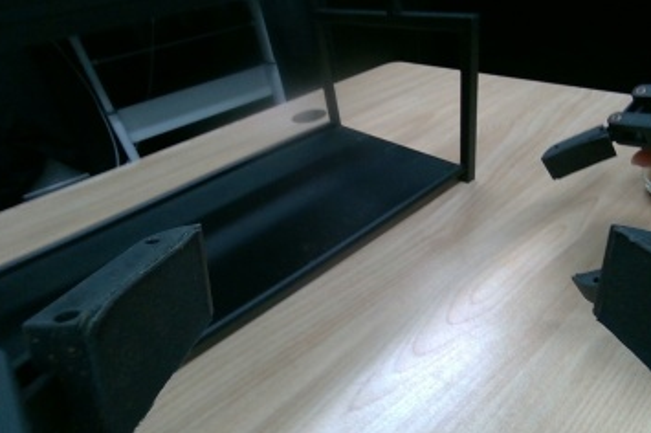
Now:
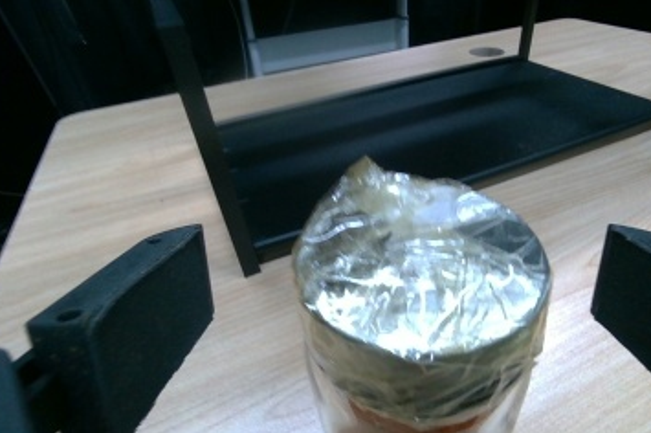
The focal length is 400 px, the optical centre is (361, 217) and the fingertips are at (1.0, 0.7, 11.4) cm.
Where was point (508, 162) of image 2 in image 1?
[288, 276]
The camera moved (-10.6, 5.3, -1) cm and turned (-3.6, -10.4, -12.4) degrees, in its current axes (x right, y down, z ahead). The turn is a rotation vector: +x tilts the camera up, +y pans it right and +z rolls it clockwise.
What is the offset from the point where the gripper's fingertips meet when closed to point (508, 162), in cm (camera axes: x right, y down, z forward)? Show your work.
Same point in image 1: (288, 276)
Lens distortion: small
Without the rotation = (288, 276) rotated by (3.6, 10.4, 12.4) degrees = (353, 241)
Disparity in x = 353 - 508 = -155 px
Pixels from centre = 353 - 361 = -8 px
Depth = (focal length · move right - pixels from centre · move ahead) / disparity = (400 · (-10.6) - (-8) · (-1)) / (-155) = (-4240 - 8) / (-155) = -4248 / (-155) = 27.4 cm
Right of the camera = (x - centre x) · depth / focal length = (508 - 361) · 27.4 / 400 = 10.1 cm
Down from the camera = (y - centre y) · depth / focal length = (162 - 217) · 27.4 / 400 = -3.8 cm
Offset = (right, down, depth) - fingertips = (10.1, -3.8, 27.4) - (1.0, 0.7, 11.4) = (9.1, -4.5, 16.0) cm
If I closed now, would that point be between the fingertips? no
